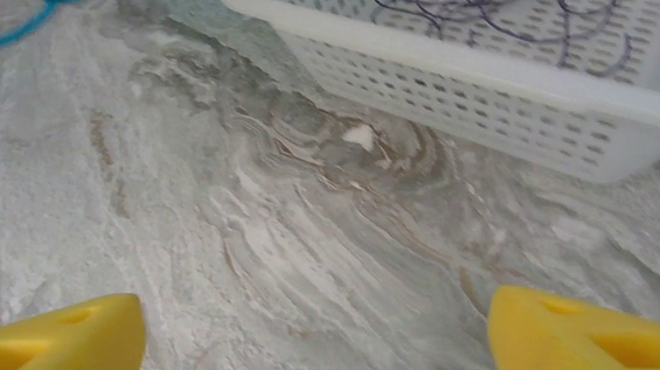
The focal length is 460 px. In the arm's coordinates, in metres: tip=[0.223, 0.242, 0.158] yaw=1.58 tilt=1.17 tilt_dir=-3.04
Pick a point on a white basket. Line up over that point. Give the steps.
White basket: pixel (588, 138)
Going straight down, the gripper lands: below the image
Offset right in the image: about 0.104 m
Offset up in the image: about 0.092 m
Image right, in the arm's axes = (cos(yaw), sin(yaw)) = (cos(1.58), sin(1.58)) = (-0.009, 1.000)
Image up, in the arm's axes = (-sin(yaw), cos(yaw)) = (-1.000, -0.009)
Move = offset right * image right + offset up * image up = 0.104 * (-0.009, 1.000) + 0.092 * (-1.000, -0.009) = (-0.093, 0.103) m
New position = tip + move = (0.223, 0.242) + (-0.093, 0.103) = (0.130, 0.345) m
Length of the move = sqrt((-0.093)^2 + 0.103^2) = 0.139 m
Already lined up (within 0.02 m)? 0.139 >= 0.02, so no
